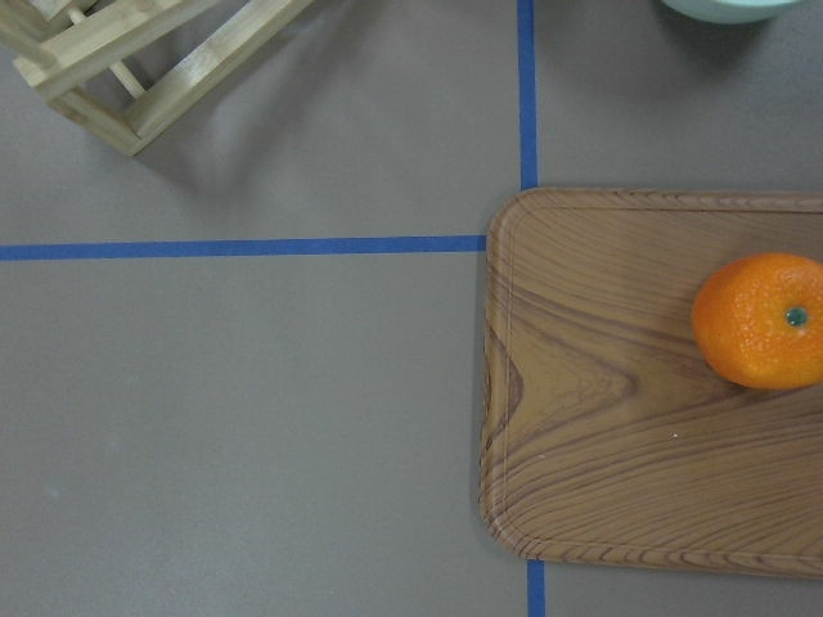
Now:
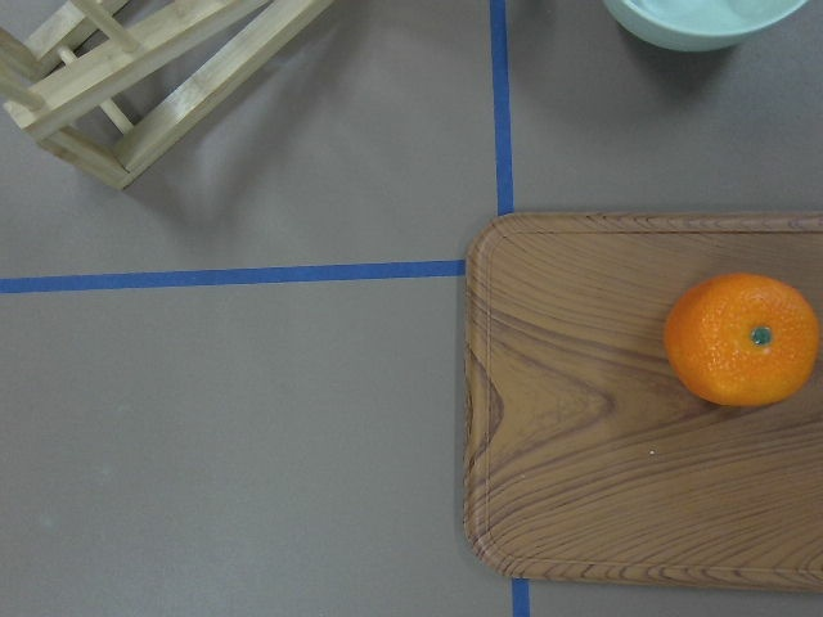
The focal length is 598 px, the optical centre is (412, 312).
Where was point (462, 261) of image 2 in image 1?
[483, 236]
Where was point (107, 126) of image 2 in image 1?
[118, 90]
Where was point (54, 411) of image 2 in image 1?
[61, 383]
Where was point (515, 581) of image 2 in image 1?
[530, 562]
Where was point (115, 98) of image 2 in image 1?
[125, 60]
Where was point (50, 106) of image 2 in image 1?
[62, 64]
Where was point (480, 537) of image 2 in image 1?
[496, 517]
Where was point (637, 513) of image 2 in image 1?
[658, 497]
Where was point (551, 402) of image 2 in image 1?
[572, 383]
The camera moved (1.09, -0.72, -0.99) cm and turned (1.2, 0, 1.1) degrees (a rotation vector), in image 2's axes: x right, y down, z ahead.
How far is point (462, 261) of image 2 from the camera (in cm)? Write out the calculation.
Match in image 1: (483, 236)
Lens distortion: small
Without the rotation = (483, 236) rotated by (-1.2, 0, -1.1) degrees = (481, 247)
Shift in x = 481 − 462 = 19 px
Pixels from centre = 481 − 412 = 69 px
Depth = (focal length × move right − pixels from centre × move ahead) / shift = (598 × 1.09 − 69 × (-0.99)) / 19 = (651.82 − (-68.31)) / 19 = 720.13 / 19 = 37.9 cm
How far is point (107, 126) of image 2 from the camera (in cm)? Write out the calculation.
Match in image 1: (118, 90)
Lens distortion: small
Without the rotation = (118, 90) rotated by (-1.2, 0, -1.1) degrees = (116, 110)
Shift in y = 110 − 126 = -16 px
Pixels from centre = 110 − 312 = -202 px
Depth = (focal length × move down − pixels from centre × move ahead) / shift = (598 × (-0.72) − (-202) × (-0.99)) / (-16) = (-430.56 − 199.98) / (-16) = -630.54 / (-16) = 39.4 cm
